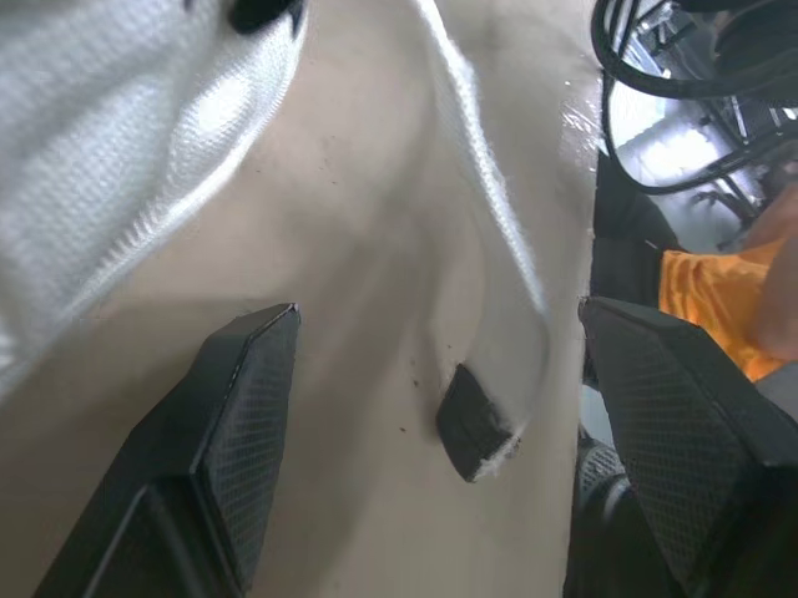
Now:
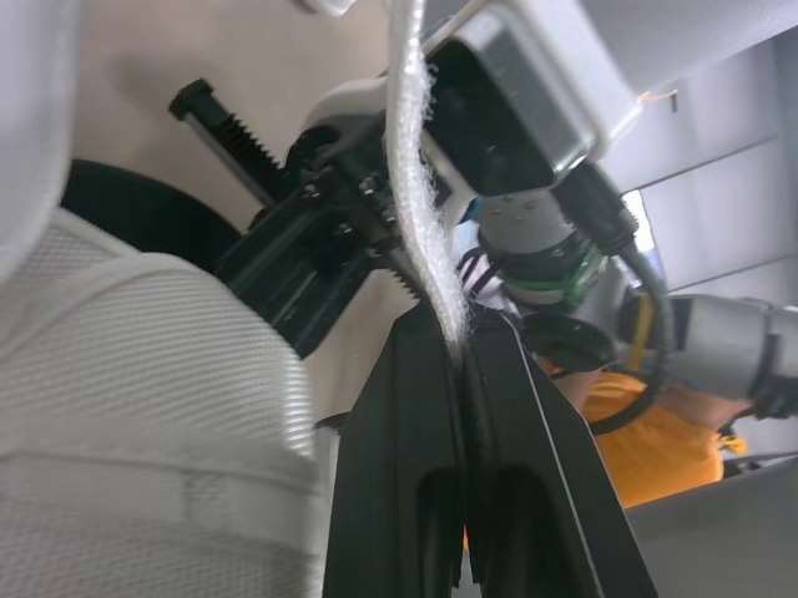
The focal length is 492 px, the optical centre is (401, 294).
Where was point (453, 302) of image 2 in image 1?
moved
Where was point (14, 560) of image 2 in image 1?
out of view
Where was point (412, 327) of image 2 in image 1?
on the gripper
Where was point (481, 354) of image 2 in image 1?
on the gripper
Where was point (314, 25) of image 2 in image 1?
out of view
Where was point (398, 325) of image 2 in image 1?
on the gripper
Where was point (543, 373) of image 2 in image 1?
on the gripper
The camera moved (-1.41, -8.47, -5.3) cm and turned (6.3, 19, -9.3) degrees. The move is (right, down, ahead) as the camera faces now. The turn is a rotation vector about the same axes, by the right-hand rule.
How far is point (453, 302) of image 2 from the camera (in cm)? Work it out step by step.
Same point in image 1: it moved, so can't triangulate
Estimated depth ≈ 7.7 cm
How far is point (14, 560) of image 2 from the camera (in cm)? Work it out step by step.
Same point in image 1: out of view, so can't triangulate
Estimated depth ≈ 7.7 cm
